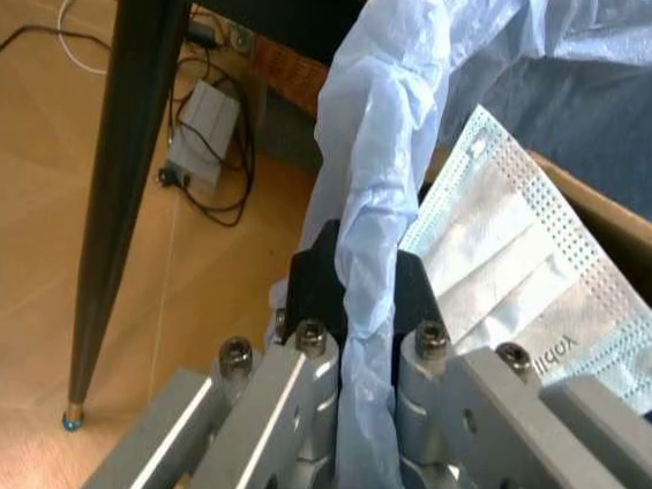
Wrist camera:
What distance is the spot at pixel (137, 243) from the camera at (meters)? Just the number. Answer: 0.855
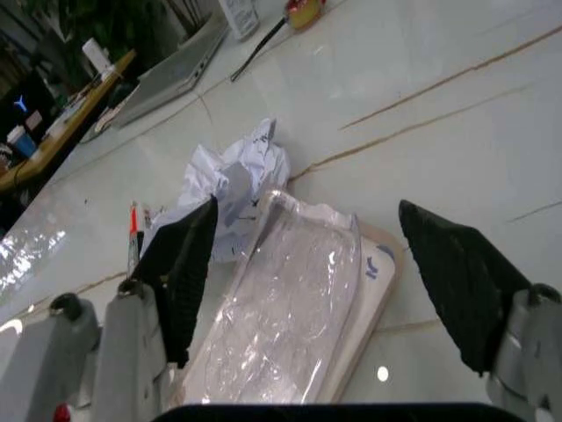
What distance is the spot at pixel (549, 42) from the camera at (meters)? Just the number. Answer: 0.190
